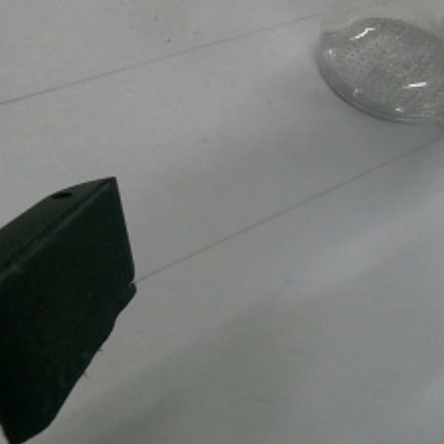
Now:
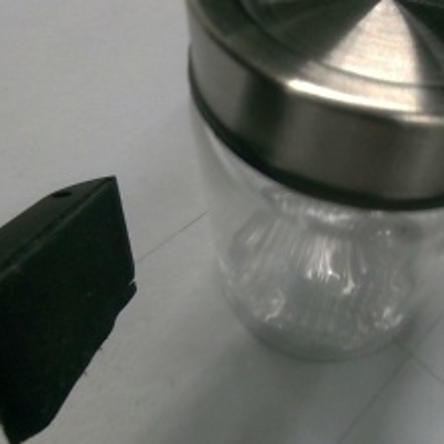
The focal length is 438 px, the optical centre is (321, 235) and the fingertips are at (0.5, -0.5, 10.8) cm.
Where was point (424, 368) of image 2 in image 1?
out of view
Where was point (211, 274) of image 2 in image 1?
[311, 51]
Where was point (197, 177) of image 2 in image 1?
out of view
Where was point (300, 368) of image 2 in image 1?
[364, 118]
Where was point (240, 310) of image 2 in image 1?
[327, 75]
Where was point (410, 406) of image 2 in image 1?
[440, 162]
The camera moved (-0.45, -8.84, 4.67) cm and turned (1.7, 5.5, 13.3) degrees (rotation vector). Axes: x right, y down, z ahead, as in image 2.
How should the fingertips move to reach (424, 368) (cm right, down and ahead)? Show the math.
In image 1: out of view, so can't triangulate
Depth: about 14.6 cm
Right of the camera = (x - centre x) * depth / focal length = (424 - 321) * 14.6 / 438 = 3.4 cm
Down from the camera = (y - centre y) * depth / focal length = (368 - 235) * 14.6 / 438 = 4.4 cm
Offset = (right, down, depth) - fingertips = (3.4, 4.4, 14.6) - (0.5, -0.5, 10.8) = (2.9, 4.9, 3.8) cm
Is that point where the fingertips would close? no
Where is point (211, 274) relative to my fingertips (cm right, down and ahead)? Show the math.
In image 1: (311, 51)
Lens distortion: small
Corrected for the turn = (311, 51) rotated by (-1.7, -5.5, -13.3) degrees = (229, 76)
Disparity in y = 76 - 274 = -198 px
Pixels from centre = 76 - 235 = -159 px
Depth = (focal length * move down - pixels from centre * move ahead) / disparity = (438 * (-8.84) - (-159) * 4.67) / (-198) = (-3871.92 - (-742.53)) / (-198) = -3129.39 / (-198) = 15.8 cm
Right of the camera = (x - centre x) * depth / focal length = (211 - 321) * 15.8 / 438 = -4.0 cm
Down from the camera = (y - centre y) * depth / focal length = (274 - 235) * 15.8 / 438 = 1.4 cm
Offset = (right, down, depth) - fingertips = (-4.0, 1.4, 15.8) - (0.5, -0.5, 10.8) = (-4.5, 1.9, 5.0) cm
Is that point where the fingertips would close? no
